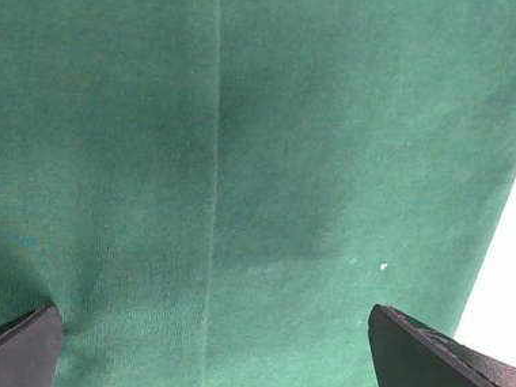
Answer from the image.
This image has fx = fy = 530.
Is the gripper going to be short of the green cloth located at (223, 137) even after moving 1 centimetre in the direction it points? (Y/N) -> Y.
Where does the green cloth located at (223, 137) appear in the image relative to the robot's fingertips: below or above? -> Above.
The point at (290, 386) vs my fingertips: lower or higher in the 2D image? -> Lower.
